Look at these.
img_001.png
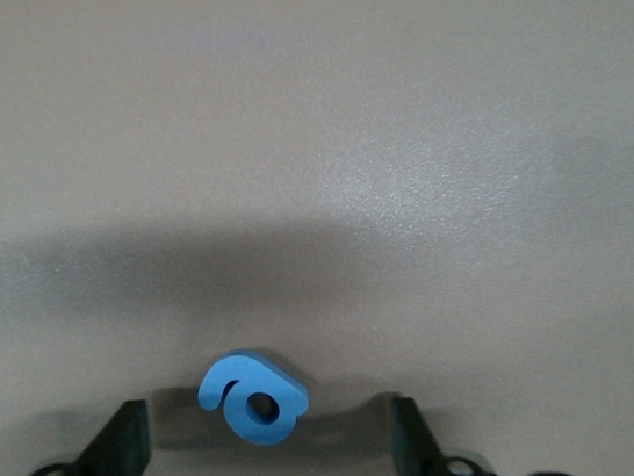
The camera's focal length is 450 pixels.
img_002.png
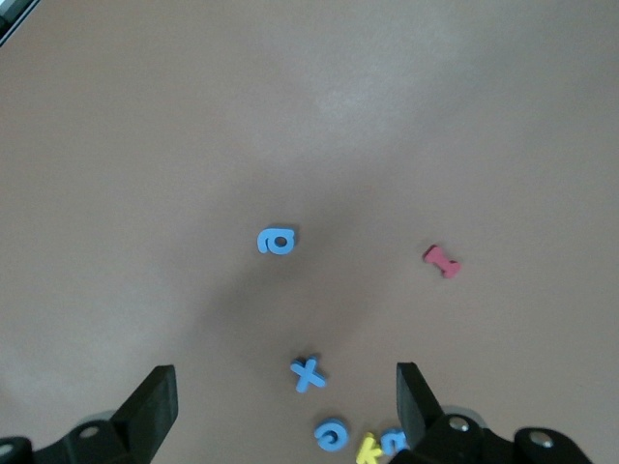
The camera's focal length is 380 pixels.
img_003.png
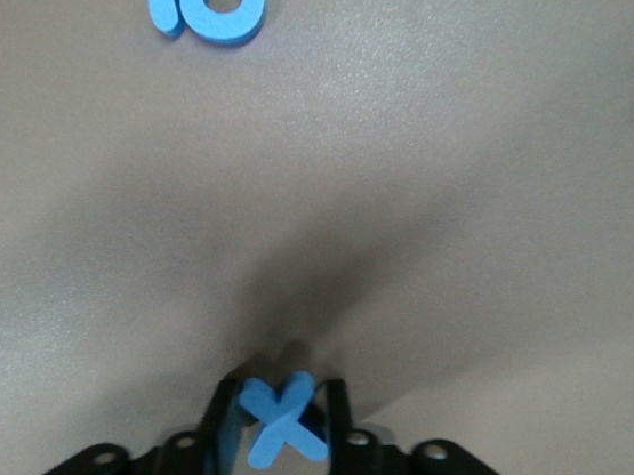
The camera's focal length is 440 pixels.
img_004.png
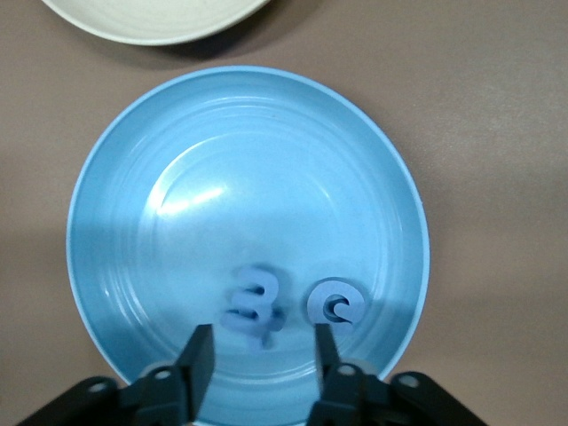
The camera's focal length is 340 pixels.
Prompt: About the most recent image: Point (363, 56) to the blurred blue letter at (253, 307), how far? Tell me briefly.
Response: My estimate is 15.7cm.

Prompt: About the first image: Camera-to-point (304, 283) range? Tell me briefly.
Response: Estimated at 14.9cm.

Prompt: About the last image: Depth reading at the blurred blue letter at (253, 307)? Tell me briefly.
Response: It's 19.9cm away.

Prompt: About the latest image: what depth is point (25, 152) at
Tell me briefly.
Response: It's about 23.1cm away.

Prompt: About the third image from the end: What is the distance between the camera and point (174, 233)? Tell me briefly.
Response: It's 35.1cm away.

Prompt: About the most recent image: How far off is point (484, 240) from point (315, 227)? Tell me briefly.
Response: I get 9.4cm.

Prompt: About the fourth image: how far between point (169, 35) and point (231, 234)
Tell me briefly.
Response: I'd say 11.7cm.

